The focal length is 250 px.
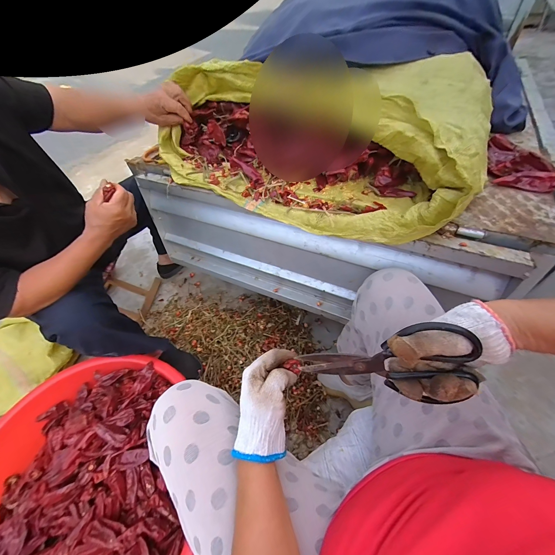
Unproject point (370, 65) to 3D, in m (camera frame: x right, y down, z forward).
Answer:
(0.210, -0.476, 0.561)

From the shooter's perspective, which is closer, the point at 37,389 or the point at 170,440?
the point at 170,440

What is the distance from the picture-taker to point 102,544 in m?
0.481

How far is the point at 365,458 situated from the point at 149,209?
769 millimetres

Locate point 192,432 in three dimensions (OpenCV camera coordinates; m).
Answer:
(-0.106, 0.195, 0.314)

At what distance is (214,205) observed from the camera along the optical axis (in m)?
0.593

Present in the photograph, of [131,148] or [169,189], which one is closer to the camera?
[169,189]

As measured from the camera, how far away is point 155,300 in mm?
1038

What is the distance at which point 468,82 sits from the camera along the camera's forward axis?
50.9cm

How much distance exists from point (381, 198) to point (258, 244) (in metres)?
0.292

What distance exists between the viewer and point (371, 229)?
0.438 meters

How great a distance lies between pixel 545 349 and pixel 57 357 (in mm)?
1120

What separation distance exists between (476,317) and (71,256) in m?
0.657

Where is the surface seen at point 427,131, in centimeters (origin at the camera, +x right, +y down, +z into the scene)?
(24.0, -23.4, 39.9)

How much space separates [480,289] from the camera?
1.438 ft

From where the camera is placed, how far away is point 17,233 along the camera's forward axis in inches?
20.32

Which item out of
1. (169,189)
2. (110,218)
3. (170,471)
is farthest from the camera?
(169,189)

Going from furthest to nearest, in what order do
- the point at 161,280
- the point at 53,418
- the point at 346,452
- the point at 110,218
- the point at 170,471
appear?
the point at 161,280 → the point at 53,418 → the point at 110,218 → the point at 346,452 → the point at 170,471

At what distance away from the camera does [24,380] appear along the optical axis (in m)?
0.797

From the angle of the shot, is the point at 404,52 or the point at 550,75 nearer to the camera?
the point at 404,52

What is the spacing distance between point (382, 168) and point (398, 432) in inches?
18.18

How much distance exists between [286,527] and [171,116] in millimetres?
767

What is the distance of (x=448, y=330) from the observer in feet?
0.789
